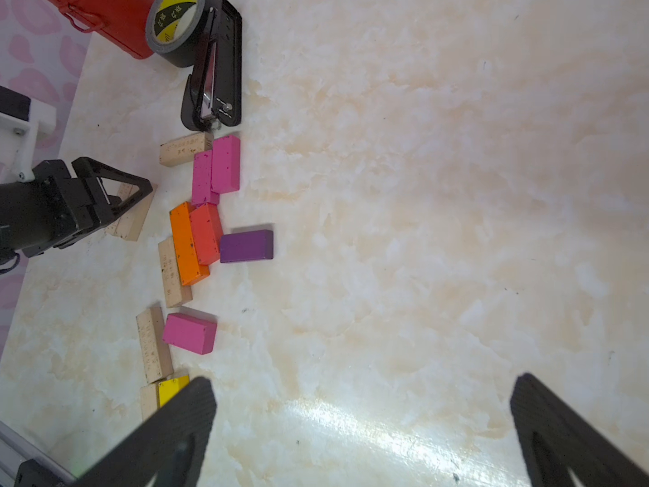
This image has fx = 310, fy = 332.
In gripper-forward terms, how far away is the plain wood block @ x=178, y=151 from the tips in centimeters?
Approx. 31.2 cm
Looking down the gripper's axis, how far ahead of the tips is the magenta block @ x=190, y=333 in centimeters?
Approx. 18.0 cm
Where does the orange block @ x=193, y=272 sit, left or right, with respect to the gripper?
Left
What's the along-axis gap between the gripper tips and the purple block @ x=244, y=246 in centimeters?
Approx. 21.5 cm
how far forward must the claw go to be level with the orange block @ x=193, y=272
Use centimeters.
Approx. 21.8 cm
